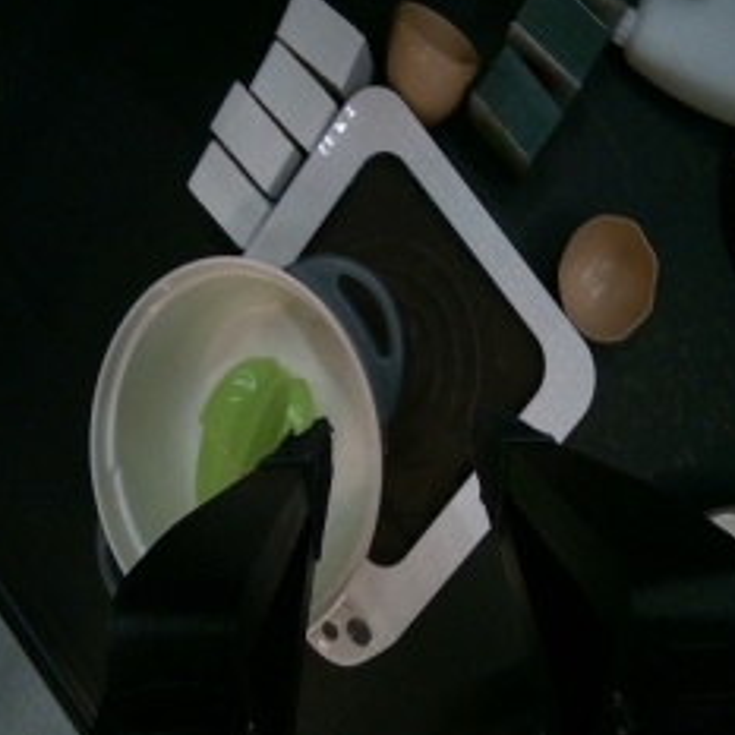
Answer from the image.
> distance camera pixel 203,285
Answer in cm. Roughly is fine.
That's 20 centimetres.
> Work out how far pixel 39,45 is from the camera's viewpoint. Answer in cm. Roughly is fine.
About 30 centimetres from the camera.
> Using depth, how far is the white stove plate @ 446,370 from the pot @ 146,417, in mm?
Close to 136 millimetres.
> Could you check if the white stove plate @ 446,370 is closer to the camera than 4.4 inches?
nope
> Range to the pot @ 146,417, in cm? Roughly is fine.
Around 21 centimetres.
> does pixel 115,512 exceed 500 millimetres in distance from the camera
nope
